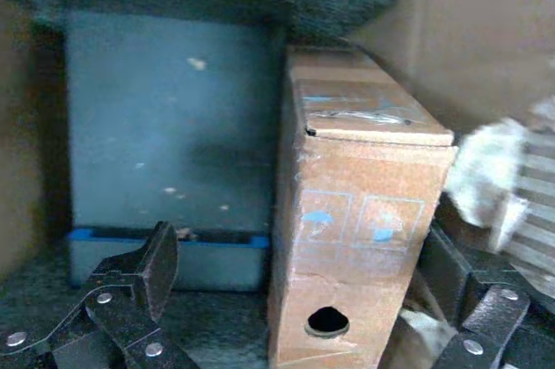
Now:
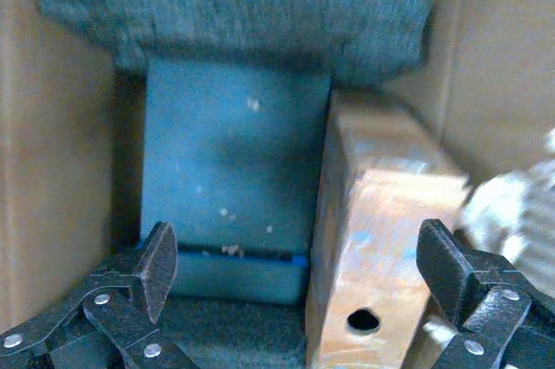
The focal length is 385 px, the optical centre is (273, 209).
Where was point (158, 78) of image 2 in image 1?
[83, 38]
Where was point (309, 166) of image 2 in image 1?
[265, 135]
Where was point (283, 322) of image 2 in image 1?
[241, 312]
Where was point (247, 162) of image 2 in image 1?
[194, 133]
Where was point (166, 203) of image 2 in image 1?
[103, 182]
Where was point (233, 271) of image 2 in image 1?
[185, 257]
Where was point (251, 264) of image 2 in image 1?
[205, 248]
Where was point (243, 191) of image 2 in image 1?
[191, 167]
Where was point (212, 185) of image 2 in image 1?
[155, 161]
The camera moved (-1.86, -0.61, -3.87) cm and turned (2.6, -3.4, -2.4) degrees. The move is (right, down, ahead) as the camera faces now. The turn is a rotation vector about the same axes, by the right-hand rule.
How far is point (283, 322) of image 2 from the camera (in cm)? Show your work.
Same point in image 1: (241, 312)
Lens distortion: small
Without the rotation = (241, 312) rotated by (-2.6, 3.4, 2.4) degrees = (259, 330)
Parallax in x = 259 - 283 = -24 px
Pixels from centre = 259 - 273 = -14 px
Depth = (focal length × move right - pixels from centre × move ahead) / parallax = (385 × (-1.86) - (-14) × (-3.87)) / (-24) = (-716.1 - 54.18) / (-24) = -770.28 / (-24) = 32.1 cm
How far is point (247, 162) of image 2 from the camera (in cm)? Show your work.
Same point in image 1: (194, 133)
Lens distortion: small
Without the rotation = (194, 133) rotated by (-2.6, 3.4, 2.4) degrees = (221, 149)
Parallax in x = 221 - 247 = -26 px
Pixels from centre = 221 - 273 = -52 px
Depth = (focal length × move right - pixels from centre × move ahead) / parallax = (385 × (-1.86) - (-52) × (-3.87)) / (-26) = (-716.1 - 201.24) / (-26) = -917.34 / (-26) = 35.3 cm
